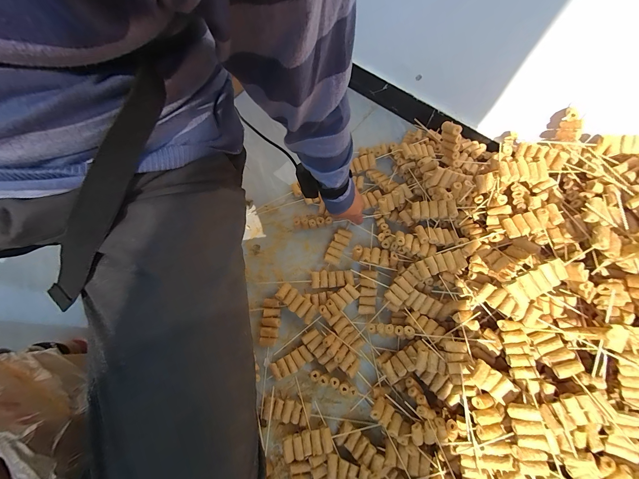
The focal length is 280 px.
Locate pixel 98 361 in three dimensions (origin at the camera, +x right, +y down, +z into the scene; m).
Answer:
(-0.192, 0.107, 0.241)

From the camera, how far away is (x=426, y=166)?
0.656m

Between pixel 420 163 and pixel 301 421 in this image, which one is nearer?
pixel 301 421

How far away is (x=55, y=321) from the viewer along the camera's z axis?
686mm

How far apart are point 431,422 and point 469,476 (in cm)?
8.6

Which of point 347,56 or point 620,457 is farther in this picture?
point 620,457

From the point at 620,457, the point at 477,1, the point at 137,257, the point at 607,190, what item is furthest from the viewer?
the point at 477,1

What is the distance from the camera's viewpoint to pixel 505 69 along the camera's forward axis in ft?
1.813

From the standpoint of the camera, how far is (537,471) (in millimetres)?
394

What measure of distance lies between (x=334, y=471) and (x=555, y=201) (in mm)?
640

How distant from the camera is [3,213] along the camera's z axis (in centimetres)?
22.6

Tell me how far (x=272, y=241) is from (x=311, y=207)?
0.440 feet

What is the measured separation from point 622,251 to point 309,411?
0.585 metres

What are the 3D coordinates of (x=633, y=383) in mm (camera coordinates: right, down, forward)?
(469, 215, 412)

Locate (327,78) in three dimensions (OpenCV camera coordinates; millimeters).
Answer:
(8, -160, 274)

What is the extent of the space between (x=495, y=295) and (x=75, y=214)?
23.42 inches

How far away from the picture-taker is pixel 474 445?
1.410 ft

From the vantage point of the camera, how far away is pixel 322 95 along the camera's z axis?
289 mm

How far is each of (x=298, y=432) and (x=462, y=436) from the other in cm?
28.5

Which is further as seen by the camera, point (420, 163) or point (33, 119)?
point (420, 163)

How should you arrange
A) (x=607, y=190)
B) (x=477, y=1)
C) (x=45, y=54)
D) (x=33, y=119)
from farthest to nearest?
(x=477, y=1), (x=607, y=190), (x=33, y=119), (x=45, y=54)

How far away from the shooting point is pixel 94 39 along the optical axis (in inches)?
5.93

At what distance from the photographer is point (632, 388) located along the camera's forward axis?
1.360ft
